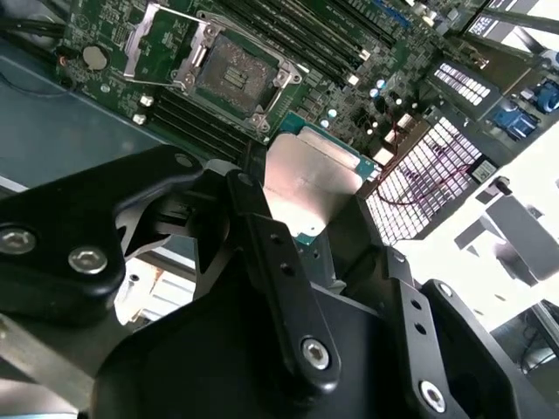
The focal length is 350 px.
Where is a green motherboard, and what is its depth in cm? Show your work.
Location: (210, 73)
Edge pixels: (73, 80), (418, 80)
Apparent size = 418 - 73 = 345 px
True size: about 31.6 cm
Depth = focal length * true size / apparent size = 350 * 31.6 / 345 = 32.1 cm
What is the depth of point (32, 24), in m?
0.298
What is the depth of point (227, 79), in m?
0.312
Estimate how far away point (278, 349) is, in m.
0.061
